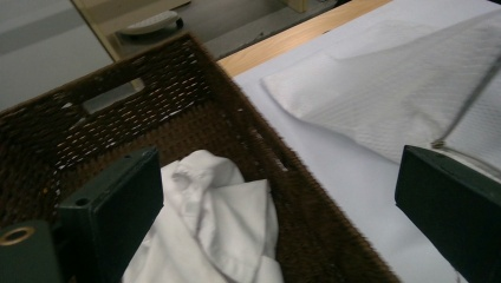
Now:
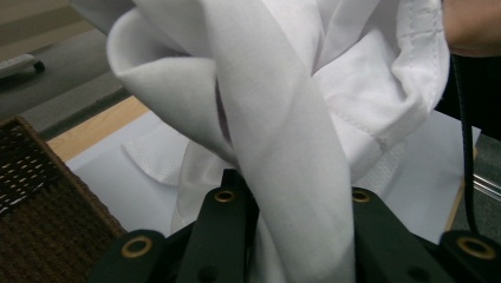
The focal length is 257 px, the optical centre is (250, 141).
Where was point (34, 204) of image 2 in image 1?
[186, 118]
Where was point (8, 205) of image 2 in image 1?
[169, 115]
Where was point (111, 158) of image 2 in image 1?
[250, 90]
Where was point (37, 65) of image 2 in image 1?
[178, 21]
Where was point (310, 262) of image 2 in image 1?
out of view
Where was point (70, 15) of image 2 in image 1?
out of view
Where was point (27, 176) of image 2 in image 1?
[184, 92]
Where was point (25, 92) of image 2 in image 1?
hidden
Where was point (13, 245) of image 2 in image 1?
[171, 147]
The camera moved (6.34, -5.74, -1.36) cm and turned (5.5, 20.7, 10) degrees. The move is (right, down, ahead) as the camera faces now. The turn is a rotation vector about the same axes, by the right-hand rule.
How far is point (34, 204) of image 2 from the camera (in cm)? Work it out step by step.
Match in image 1: (186, 118)
Lens distortion: small
With the camera's turn undone = (186, 118) rotated by (-5.5, -20.7, -10) degrees = (71, 164)
Shift in y = 164 - 204 = -40 px
Pixels from centre = 164 - 141 = 23 px
Depth = (focal length * move down - pixels from centre * move ahead) / shift = (257 * (-5.74) - 23 * (-1.36)) / (-40) = (-1475.18 - (-31.28)) / (-40) = -1443.9 / (-40) = 36.1 cm
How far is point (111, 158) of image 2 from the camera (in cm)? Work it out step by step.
Match in image 1: (250, 90)
Lens distortion: small
With the camera's turn undone = (250, 90) rotated by (-5.5, -20.7, -10) degrees = (147, 122)
Shift in x = 147 - 111 = 36 px
Pixels from centre = 147 - 250 = -103 px
Depth = (focal length * move right - pixels from centre * move ahead) / shift = (257 * 6.34 - (-103) * (-1.36)) / 36 = (1629.38 - 140.08) / 36 = 1489.3 / 36 = 41.4 cm
